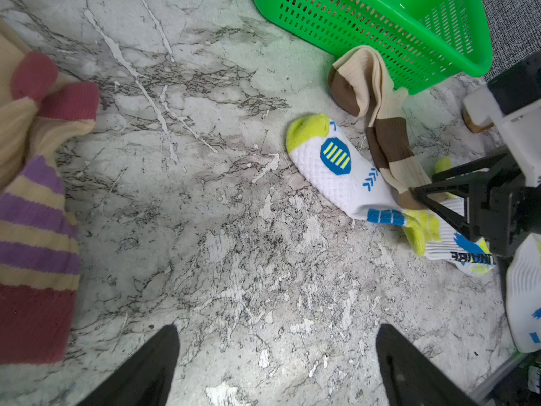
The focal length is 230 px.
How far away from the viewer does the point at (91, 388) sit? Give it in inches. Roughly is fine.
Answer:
Looks like 6 inches.
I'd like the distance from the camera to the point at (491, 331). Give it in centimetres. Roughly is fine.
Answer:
Estimated at 33 centimetres.
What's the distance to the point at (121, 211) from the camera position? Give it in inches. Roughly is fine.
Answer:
Depth: 7 inches.
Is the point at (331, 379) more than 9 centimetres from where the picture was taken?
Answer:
Yep
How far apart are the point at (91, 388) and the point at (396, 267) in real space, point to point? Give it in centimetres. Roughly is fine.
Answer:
About 31 centimetres, straight-line.
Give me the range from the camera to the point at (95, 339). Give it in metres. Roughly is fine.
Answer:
It's roughly 0.16 metres from the lens.
